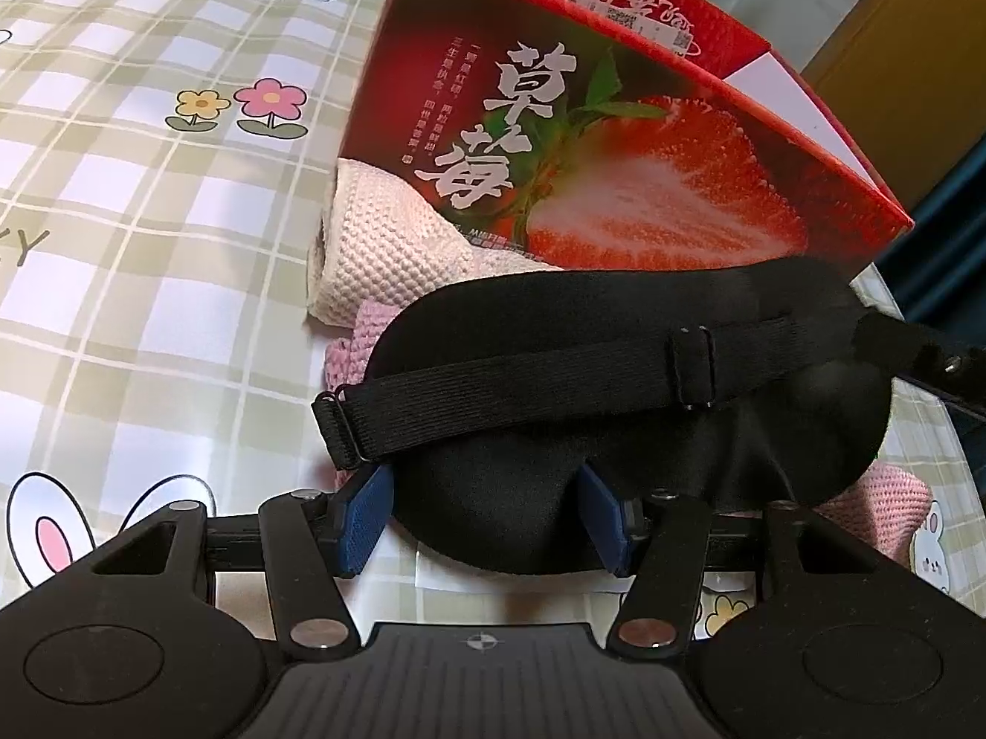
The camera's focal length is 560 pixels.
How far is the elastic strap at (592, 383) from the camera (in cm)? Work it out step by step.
Physical size ≈ 1.9 cm
Edges: (586, 344), (598, 415)
Size in the image = √((598 - 586)² + (415 - 344)²) = 72 px
Distance = focal length × physical size / size in the image = 560 × 1.9 / 72 = 14.8 cm
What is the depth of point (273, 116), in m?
0.267
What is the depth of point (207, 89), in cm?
26.1
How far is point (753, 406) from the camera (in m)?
0.161
